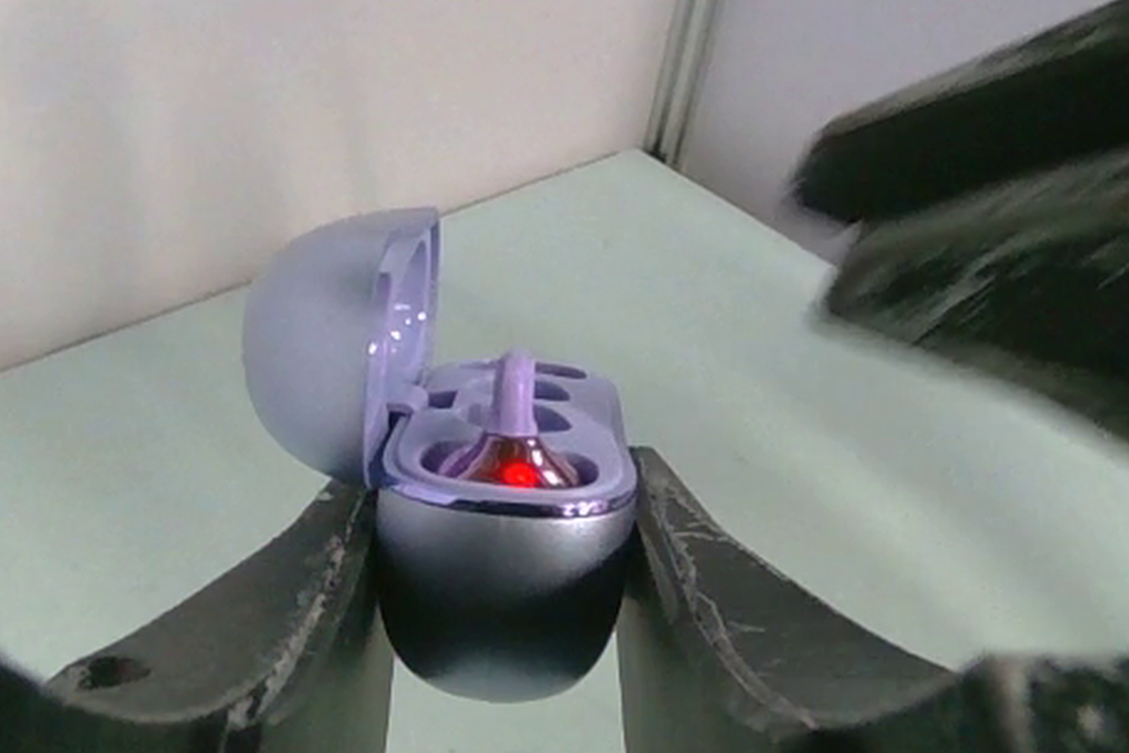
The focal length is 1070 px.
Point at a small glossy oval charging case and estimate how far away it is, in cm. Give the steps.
Location: (479, 439)
Opposite edges: (332, 223), (590, 666)
Size in pixels = √((590 − 332)² + (666 − 223)²) = 513 px
Actual size ≈ 5.5 cm
Depth = focal length × actual size / size in pixels = 1070 × 5.5 / 513 = 11.5 cm
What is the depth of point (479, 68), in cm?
80.1
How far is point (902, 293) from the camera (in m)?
0.12
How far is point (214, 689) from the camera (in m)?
0.07
